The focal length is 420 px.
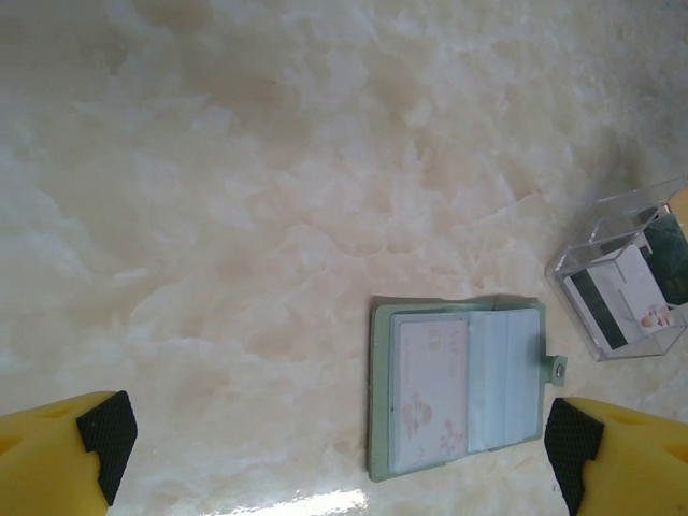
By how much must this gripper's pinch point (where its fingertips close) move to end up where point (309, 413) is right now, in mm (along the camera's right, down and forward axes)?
(-16, 50, 141)

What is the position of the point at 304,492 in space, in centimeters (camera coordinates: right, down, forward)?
(-1.8, 12.8, 23.2)

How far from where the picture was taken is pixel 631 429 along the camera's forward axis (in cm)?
7.3

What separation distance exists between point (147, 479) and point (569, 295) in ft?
1.037

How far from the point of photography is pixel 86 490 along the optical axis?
7.9cm

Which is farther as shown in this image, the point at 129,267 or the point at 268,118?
the point at 268,118

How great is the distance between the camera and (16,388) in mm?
172

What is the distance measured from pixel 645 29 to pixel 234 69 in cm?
42.4

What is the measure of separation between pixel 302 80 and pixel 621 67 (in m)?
0.334

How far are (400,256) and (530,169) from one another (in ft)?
0.468

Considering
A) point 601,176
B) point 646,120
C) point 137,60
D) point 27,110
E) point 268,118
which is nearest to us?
point 27,110

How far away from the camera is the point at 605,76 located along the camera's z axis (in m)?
0.377

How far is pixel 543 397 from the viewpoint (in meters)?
0.322

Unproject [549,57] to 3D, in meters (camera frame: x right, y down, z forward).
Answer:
(0.173, -0.166, 0.340)

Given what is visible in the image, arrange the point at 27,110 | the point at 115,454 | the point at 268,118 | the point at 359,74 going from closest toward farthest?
the point at 115,454, the point at 27,110, the point at 268,118, the point at 359,74

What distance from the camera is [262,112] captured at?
0.737 feet

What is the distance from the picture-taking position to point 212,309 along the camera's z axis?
21.0 cm

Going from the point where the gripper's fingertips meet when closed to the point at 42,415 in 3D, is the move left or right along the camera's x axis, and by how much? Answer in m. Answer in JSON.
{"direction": "left", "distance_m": 0.056}

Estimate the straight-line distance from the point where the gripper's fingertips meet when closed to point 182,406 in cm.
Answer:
13.7

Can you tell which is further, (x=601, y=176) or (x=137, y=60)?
(x=601, y=176)

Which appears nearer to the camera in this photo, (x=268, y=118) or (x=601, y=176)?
(x=268, y=118)

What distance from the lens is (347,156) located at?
0.249 metres

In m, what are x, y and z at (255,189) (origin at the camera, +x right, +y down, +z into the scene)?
(-0.043, -0.038, 0.222)

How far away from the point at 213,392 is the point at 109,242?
87 millimetres

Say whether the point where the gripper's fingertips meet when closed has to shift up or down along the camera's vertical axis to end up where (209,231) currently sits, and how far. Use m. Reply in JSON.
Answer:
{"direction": "up", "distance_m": 0.049}

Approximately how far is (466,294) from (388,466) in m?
0.122

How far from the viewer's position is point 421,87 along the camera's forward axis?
0.906 feet
